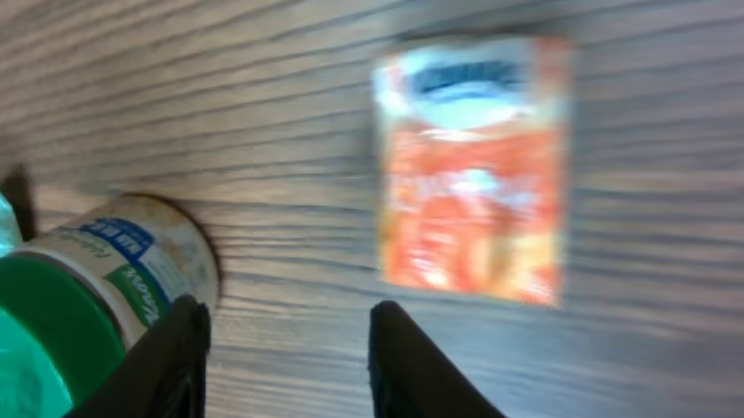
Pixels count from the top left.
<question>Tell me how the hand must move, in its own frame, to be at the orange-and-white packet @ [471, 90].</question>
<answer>The arm brings its fingertips to the orange-and-white packet by translating the gripper 5 cm to the right, 2 cm up and 6 cm forward.</answer>
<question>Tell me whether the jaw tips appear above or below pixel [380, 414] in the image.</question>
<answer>The jaw tips appear above pixel [380, 414] in the image.</answer>
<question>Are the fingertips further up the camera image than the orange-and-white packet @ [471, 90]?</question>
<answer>No.</answer>
